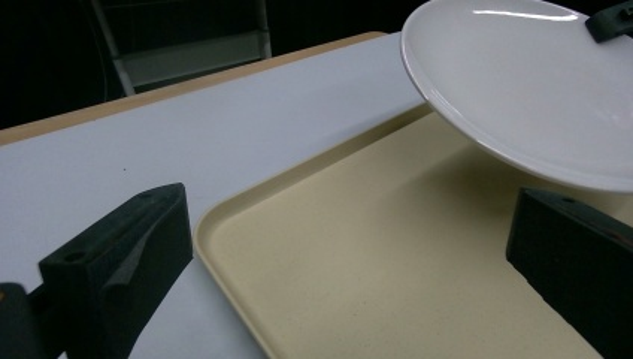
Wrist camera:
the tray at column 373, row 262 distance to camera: 8 in
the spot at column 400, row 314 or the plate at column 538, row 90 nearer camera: the spot at column 400, row 314
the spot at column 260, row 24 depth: 70 in
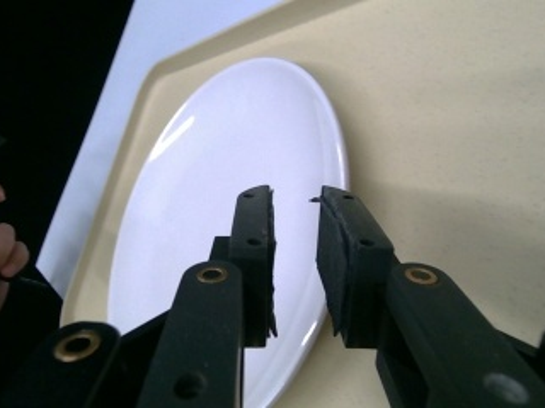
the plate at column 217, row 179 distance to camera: 9 in
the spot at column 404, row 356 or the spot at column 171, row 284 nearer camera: the spot at column 404, row 356
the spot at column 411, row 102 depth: 6 in
